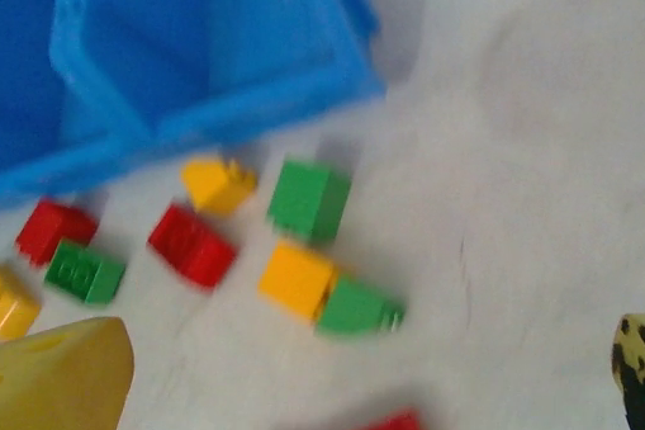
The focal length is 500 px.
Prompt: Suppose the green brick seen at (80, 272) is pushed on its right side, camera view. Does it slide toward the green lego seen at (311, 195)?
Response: No.

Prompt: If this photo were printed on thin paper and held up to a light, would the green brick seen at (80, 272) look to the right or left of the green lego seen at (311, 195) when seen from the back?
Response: Right.

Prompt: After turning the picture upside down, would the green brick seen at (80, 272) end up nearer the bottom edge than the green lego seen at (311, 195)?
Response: No.

